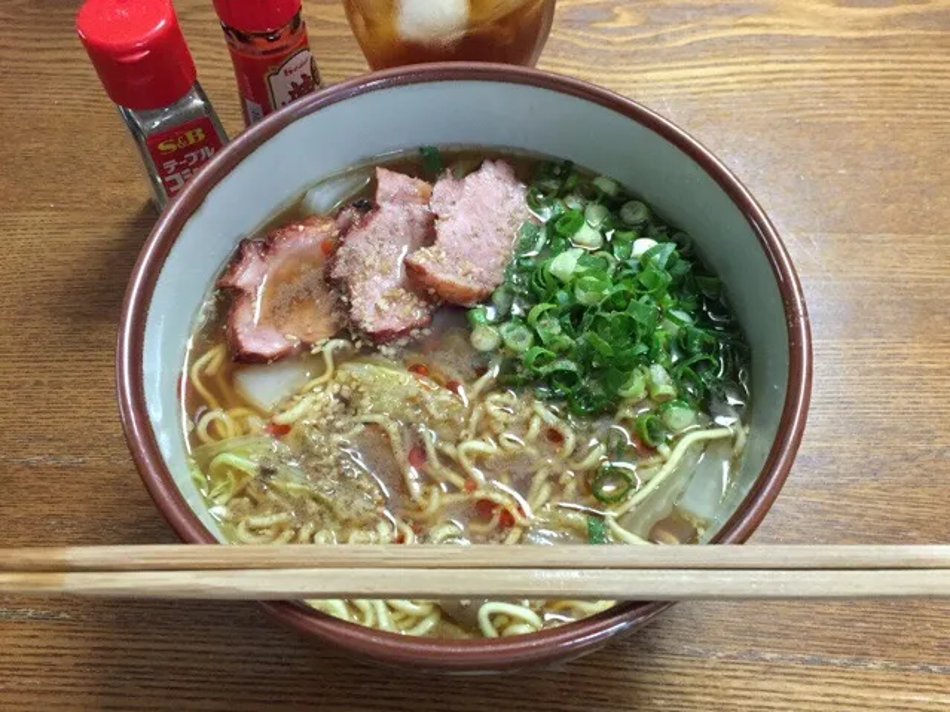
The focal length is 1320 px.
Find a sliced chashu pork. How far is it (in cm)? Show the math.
Location: (385, 259)
Edge pixels: (375, 341), (399, 173)
Span in the image = sqrt((399 - 375)^2 + (341 - 173)^2) = 170 px
Actual span ≈ 5.0 cm
Depth = focal length * actual span / span in the image = 1320 * 5.0 / 170 = 38.8 cm
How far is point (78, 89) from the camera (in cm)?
44.6
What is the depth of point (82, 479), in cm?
37.2
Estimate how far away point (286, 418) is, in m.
0.37
